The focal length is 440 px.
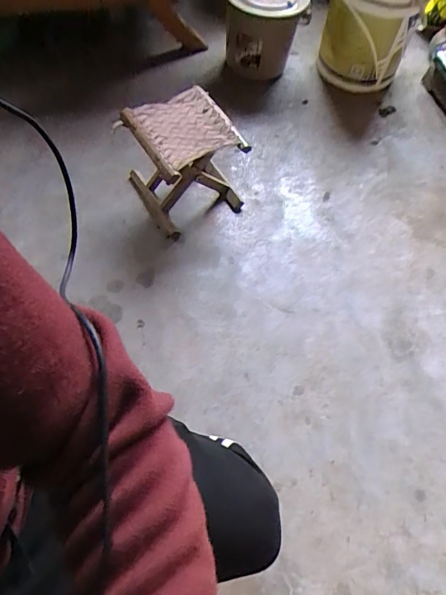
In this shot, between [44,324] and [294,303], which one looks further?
[294,303]

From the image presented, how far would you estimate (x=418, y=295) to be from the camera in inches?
42.58

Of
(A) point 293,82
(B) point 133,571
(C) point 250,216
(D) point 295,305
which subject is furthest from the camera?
(A) point 293,82

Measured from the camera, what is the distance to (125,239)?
1.12 meters

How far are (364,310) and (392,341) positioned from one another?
96 mm

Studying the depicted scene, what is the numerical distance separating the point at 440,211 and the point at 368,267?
294 mm

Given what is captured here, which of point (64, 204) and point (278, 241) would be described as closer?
point (278, 241)

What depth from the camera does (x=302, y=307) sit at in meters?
1.04

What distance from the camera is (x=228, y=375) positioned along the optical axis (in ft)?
3.08

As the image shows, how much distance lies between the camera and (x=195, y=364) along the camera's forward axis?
37.09 inches

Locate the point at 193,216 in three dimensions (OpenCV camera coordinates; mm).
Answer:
(-79, -213, 1156)

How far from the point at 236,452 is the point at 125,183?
807 mm

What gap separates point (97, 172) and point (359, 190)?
0.72 metres

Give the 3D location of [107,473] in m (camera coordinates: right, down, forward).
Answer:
(-0.072, 0.110, 0.272)

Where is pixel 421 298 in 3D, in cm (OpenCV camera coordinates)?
(49.0, 0.2, 107.9)

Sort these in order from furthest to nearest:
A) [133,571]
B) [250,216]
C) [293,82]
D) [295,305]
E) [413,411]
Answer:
[293,82] → [250,216] → [295,305] → [413,411] → [133,571]

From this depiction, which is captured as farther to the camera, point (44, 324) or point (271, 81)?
point (271, 81)

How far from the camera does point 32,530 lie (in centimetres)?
49.9

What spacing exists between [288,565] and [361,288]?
2.008 ft

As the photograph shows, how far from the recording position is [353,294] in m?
1.05

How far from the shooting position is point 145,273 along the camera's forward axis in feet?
3.54

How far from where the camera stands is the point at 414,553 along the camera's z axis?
2.647 feet

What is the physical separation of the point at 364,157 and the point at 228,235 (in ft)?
1.71
